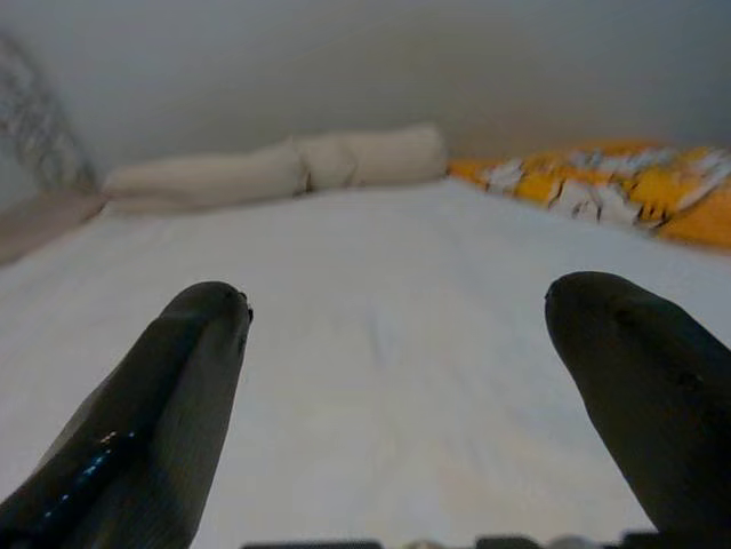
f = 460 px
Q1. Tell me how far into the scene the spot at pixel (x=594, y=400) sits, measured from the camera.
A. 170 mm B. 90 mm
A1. B

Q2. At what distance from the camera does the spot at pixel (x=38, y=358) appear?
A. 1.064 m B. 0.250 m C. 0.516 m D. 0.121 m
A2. C

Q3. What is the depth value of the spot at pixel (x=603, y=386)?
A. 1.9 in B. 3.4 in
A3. B

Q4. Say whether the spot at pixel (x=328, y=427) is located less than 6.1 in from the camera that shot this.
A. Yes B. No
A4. B

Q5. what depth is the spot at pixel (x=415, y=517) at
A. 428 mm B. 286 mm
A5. B

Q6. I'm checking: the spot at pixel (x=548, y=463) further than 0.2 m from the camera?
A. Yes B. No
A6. A

